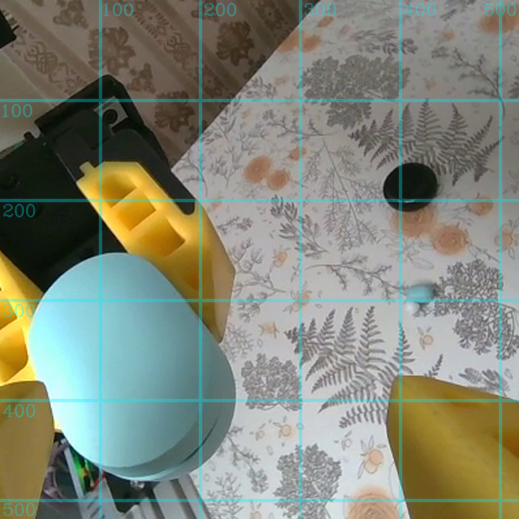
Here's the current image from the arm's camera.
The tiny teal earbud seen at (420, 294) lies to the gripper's right.
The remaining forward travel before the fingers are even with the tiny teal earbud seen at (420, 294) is 280 mm.
